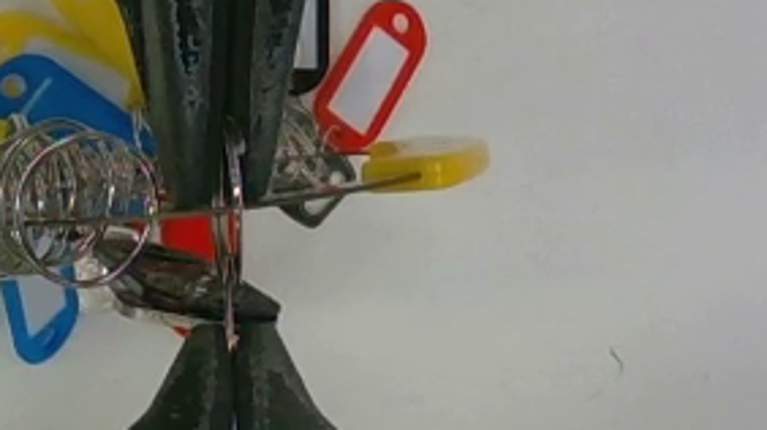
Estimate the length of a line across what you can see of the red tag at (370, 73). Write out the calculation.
Real size ~ 2.1 cm
Endpoints: (342, 58), (401, 91)
Size in the image = sqrt((401 - 342)**2 + (91 - 58)**2) = 68 px
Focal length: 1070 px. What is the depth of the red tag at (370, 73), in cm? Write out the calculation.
Depth = focal length * real size / size in the image = 1070 * 2.1 / 68 = 33.0 cm
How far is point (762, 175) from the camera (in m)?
0.370
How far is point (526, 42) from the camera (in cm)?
32.9
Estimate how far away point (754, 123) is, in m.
0.366
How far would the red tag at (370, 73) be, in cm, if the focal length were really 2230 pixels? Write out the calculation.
Depth = focal length * real size / size in the image = 2230 * 2.1 / 68 = 68.9 cm
